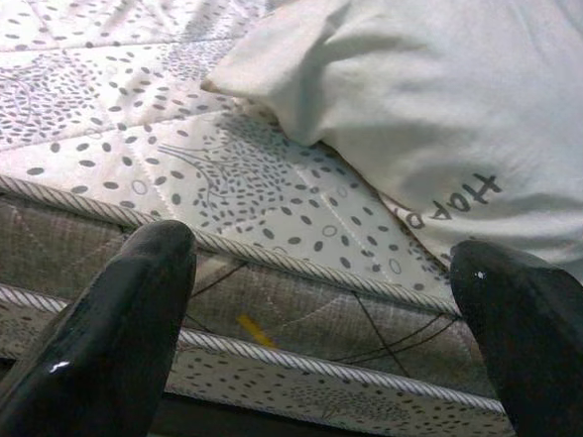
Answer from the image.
Operator: Of the spot at [461, 81] and the spot at [224, 48], which one is farther from the camera?
Robot: The spot at [224, 48].
Operator: I need the actual distance from the spot at [224, 48] to the spot at [570, 85], not the on-screen one.
Robot: Around 28.5 cm.
Operator: Of the spot at [570, 85] and the spot at [557, 300], which sits deeper in the scene?
Robot: The spot at [570, 85].
Operator: The spot at [384, 305] or the spot at [531, 115], which one's closer?
Robot: The spot at [531, 115].
Operator: The spot at [557, 300] from the spot at [531, 115], distance?
Robot: Around 17.8 cm.
